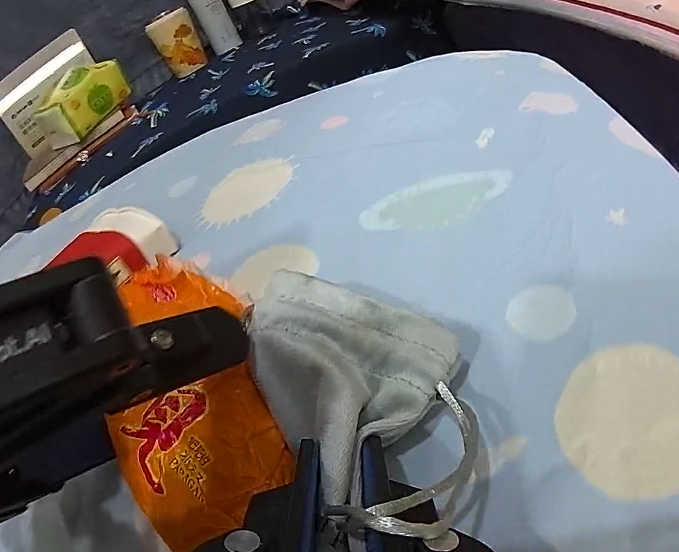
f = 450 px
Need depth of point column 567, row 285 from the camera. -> about 14.9cm
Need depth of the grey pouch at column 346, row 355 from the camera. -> about 12.9cm
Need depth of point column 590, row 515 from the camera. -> about 9.4cm
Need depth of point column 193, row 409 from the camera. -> about 12.8cm
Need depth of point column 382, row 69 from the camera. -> about 63.2cm
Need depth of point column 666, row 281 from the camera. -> about 13.4cm
